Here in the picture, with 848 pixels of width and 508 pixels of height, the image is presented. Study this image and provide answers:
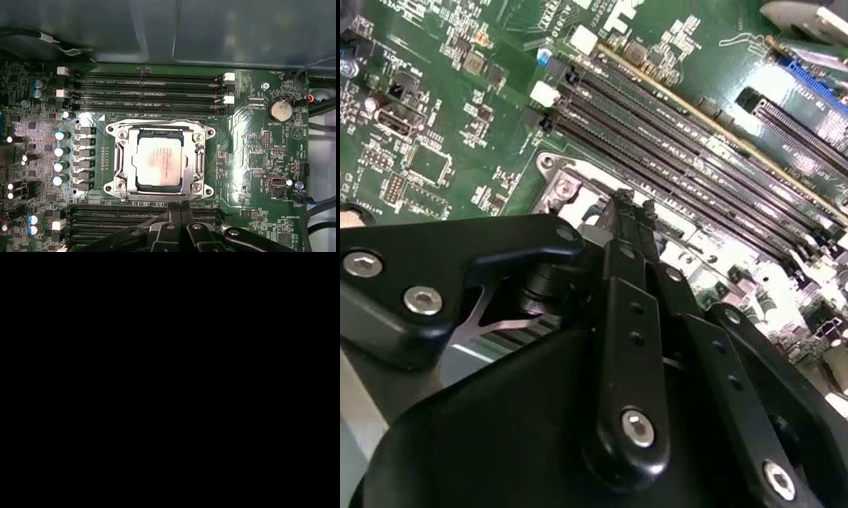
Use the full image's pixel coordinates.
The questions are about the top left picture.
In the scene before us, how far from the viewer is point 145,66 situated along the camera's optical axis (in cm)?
20.3

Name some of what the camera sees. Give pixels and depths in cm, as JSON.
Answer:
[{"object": "green motherboard", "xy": [253, 142], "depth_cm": 20.3}, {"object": "cpu cover", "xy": [199, 153], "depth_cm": 19.5}]

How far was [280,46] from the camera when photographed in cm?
16.0

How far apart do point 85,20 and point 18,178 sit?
0.16 m

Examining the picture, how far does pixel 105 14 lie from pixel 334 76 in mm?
232

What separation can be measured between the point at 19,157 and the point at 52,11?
139 millimetres

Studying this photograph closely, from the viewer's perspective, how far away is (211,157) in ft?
0.66

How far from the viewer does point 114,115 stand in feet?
0.66

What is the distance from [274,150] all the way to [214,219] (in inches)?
3.40

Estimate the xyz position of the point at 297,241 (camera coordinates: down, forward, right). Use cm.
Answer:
(11.1, 20.1, 12.4)

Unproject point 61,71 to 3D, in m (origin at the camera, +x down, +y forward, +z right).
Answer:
(-0.047, 0.182, -0.092)

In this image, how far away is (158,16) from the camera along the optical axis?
0.12 m

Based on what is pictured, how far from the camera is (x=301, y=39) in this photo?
14.8 cm

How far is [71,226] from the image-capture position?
187 mm

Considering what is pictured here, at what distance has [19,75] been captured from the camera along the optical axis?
7.86 inches
